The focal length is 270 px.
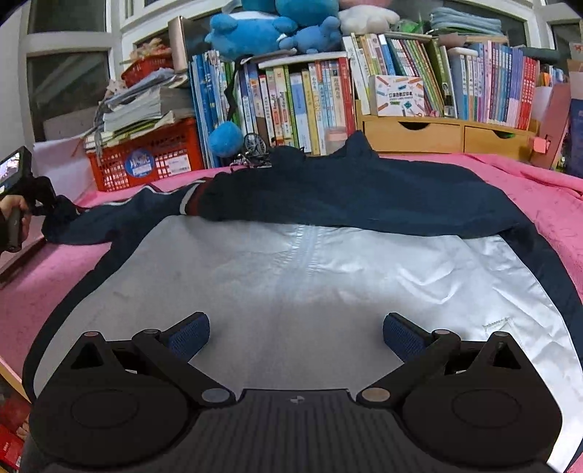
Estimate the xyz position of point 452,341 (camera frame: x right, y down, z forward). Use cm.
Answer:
(5.2, 3.1, 7.8)

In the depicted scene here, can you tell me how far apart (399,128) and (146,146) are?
59.9 cm

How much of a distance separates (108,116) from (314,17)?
538 millimetres

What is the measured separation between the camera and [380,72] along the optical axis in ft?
1.708

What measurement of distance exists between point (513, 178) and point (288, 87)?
51.2cm

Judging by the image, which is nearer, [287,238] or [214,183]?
[287,238]

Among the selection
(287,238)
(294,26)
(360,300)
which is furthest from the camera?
(294,26)

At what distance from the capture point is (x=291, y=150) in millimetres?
445

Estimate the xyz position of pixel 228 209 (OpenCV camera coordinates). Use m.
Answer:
(-0.080, -0.048, 0.307)

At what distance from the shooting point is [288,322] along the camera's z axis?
148mm

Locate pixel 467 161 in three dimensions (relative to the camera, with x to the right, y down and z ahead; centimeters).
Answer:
(35.8, -18.9, 47.7)

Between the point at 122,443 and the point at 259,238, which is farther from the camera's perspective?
the point at 259,238

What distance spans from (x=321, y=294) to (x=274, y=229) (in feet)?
0.385

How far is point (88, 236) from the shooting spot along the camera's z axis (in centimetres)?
35.0

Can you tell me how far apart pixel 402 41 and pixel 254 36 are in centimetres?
34.4

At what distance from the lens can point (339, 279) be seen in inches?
7.08

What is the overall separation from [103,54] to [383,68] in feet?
2.951

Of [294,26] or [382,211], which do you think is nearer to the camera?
[382,211]

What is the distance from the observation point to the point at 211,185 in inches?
13.72

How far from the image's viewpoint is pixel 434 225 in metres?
0.228

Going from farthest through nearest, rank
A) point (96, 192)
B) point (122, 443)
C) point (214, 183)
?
1. point (96, 192)
2. point (214, 183)
3. point (122, 443)

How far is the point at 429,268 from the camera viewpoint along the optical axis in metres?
0.183

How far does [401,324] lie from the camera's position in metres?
0.110
